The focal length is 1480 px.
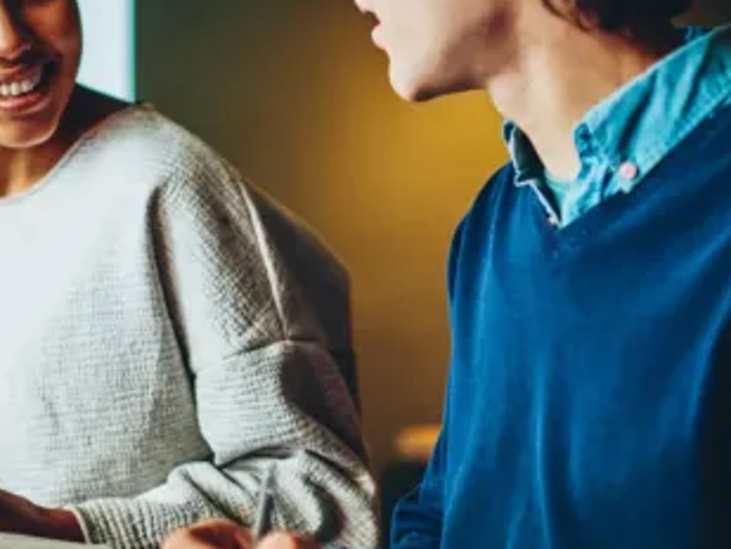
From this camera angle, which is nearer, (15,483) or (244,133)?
(15,483)

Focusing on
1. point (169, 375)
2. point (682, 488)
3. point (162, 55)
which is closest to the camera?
point (682, 488)

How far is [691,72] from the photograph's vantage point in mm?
983

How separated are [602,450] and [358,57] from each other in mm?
2604

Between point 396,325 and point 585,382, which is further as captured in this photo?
point 396,325

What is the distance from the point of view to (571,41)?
1.03 meters

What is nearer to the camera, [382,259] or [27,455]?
[27,455]

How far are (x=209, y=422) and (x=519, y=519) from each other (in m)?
0.47

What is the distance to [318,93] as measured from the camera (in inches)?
136

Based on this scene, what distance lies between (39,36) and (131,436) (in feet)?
1.35

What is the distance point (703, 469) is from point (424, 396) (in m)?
2.73

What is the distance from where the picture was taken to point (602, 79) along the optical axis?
103 centimetres

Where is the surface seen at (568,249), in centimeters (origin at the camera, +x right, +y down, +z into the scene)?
(14, -2, 101)

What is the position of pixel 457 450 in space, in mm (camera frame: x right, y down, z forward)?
(72, 138, 1173)

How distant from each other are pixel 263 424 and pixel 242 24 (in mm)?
2070

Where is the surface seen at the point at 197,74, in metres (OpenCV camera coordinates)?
(-0.38, -0.45, 3.31)

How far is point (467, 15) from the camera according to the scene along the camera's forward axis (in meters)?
1.03

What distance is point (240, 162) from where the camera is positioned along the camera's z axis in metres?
3.38

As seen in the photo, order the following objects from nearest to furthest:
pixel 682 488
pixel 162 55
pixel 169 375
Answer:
pixel 682 488 < pixel 169 375 < pixel 162 55

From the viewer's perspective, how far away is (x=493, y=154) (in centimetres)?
367

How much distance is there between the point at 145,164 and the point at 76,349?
0.20 metres

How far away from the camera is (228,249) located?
1.45m

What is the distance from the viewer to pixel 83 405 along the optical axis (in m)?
1.45
